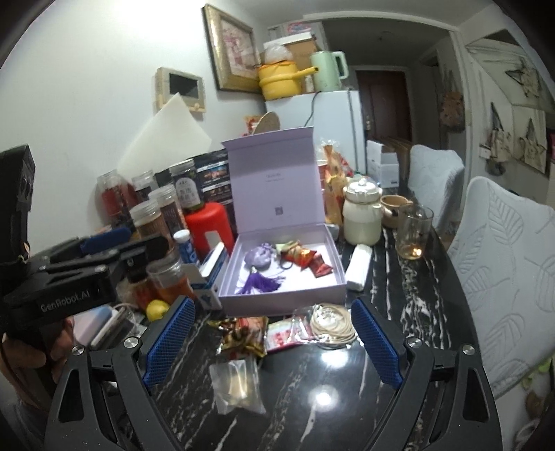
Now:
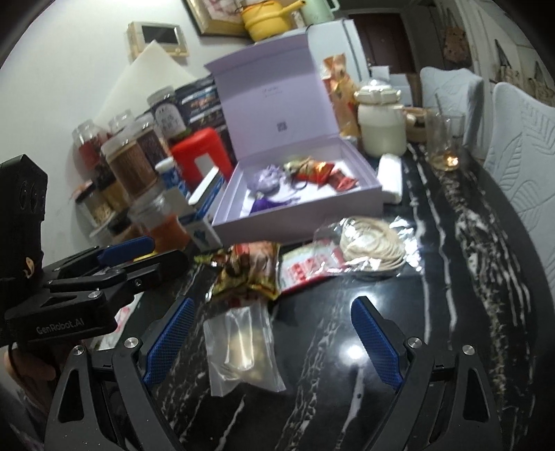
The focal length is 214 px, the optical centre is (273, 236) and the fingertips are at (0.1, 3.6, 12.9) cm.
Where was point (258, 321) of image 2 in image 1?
[250, 369]
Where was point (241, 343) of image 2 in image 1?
[239, 382]
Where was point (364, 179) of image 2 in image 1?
[337, 270]
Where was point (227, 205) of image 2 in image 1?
[229, 277]
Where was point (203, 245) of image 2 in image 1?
[207, 306]
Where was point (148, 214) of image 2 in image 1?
[165, 275]
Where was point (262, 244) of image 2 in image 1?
[256, 320]
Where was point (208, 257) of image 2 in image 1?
[217, 323]
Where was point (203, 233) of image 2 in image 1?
[209, 298]
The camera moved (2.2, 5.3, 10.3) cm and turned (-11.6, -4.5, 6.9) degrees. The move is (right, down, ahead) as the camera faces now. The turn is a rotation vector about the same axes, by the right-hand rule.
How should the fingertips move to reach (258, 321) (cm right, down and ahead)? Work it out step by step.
Match in image 1: (250, 369)
Lens distortion: significant, but it mostly cancels in the depth
Corrected for the turn = (250, 369) rotated by (11.6, 4.5, -6.9) degrees = (280, 315)
Disparity in x = 280 - 258 = 22 px
Pixels from centre = 280 - 273 = 7 px
Depth = (focal length × move right - pixels from centre × move ahead) / disparity = (214 × 2.2 - 7 × 10.3) / 22 = (470.8 - 72.1) / 22 = 398.7 / 22 = 18.1 cm
Right of the camera ≈ -1.3 cm
Down from the camera ≈ 7.6 cm
From the fingertips = (right, down, depth) - fingertips = (-1.3, 7.6, 18.1) - (0.1, 3.6, 12.9) = (-1.4, 4.0, 5.2) cm
Between the fingers? no
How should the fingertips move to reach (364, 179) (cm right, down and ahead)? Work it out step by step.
Match in image 1: (337, 270)
Lens distortion: too large to triangulate
Estimated depth ≈ 28.9 cm
Right of the camera ≈ 13.6 cm
Down from the camera ≈ -8.6 cm
From the fingertips = (right, down, depth) - fingertips = (13.6, -8.6, 28.9) - (0.1, 3.6, 12.9) = (13.5, -12.2, 16.0) cm
Between the fingers? no
